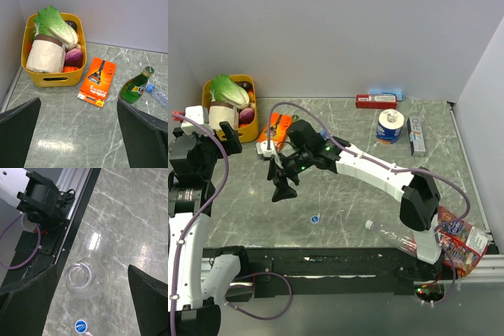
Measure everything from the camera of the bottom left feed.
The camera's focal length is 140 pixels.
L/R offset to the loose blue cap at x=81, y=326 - 1.2 in to the left
